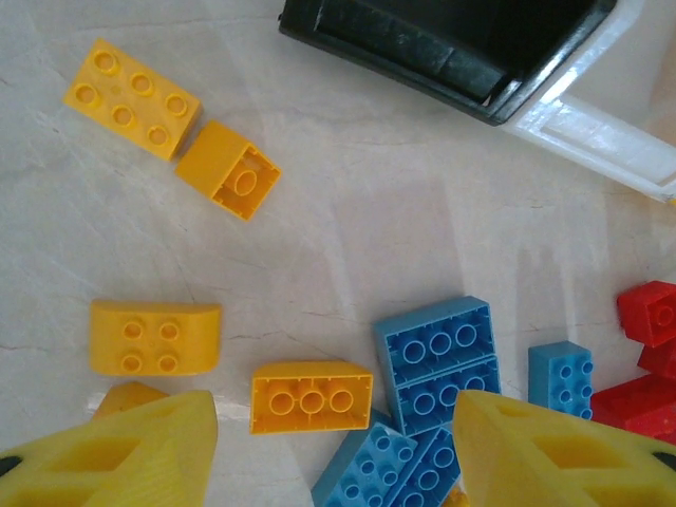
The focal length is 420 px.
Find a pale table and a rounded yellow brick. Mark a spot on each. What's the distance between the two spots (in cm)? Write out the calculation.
Pale table: pixel (349, 211), depth ≈ 22.9 cm
Rounded yellow brick: pixel (153, 336), depth ≈ 19.5 cm
Offset in the image plane ≈ 11.2 cm
Depth offset = 22.9 - 19.5 = 3.4 cm
Total distance = sqrt(offset in the image plane^2 + depth offset^2) = sqrt(11.2^2 + 3.4^2) = 11.7 cm
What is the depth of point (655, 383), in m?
0.29
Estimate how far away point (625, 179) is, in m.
0.23
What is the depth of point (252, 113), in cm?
21.0
